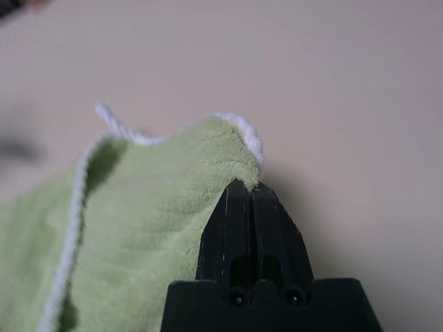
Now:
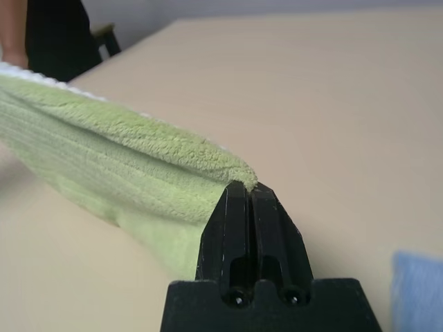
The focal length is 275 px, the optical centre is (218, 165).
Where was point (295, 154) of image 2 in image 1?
[406, 97]
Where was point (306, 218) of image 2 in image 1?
[419, 186]
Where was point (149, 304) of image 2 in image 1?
hidden
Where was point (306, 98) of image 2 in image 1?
[426, 20]
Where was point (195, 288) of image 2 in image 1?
on the gripper
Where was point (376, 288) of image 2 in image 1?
out of view
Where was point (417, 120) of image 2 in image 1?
out of view
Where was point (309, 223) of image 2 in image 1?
[423, 194]
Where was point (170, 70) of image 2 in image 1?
out of view
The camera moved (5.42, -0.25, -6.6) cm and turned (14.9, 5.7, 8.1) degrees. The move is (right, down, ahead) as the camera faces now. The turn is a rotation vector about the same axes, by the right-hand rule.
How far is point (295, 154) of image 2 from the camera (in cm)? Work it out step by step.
In image 1: (406, 97)
Lens distortion: small
Without the rotation = (406, 97) rotated by (-14.9, -5.7, -8.1) degrees = (357, 150)
Parallax in x = 357 - 295 = 62 px
Pixels from centre = 357 - 218 = 139 px
Depth = (focal length * move right - pixels from centre * move ahead) / parallax = (275 * 5.42 - 139 * (-6.6)) / 62 = (1490.5 - (-917.4)) / 62 = 2407.9 / 62 = 38.8 cm
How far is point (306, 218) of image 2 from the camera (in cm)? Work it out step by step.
In image 1: (419, 186)
Lens distortion: small
Without the rotation = (419, 186) rotated by (-14.9, -5.7, -8.1) degrees = (393, 230)
Parallax in x = 393 - 306 = 87 px
Pixels from centre = 393 - 218 = 175 px
Depth = (focal length * move right - pixels from centre * move ahead) / parallax = (275 * 5.42 - 175 * (-6.6)) / 87 = (1490.5 - (-1155)) / 87 = 2645.5 / 87 = 30.4 cm
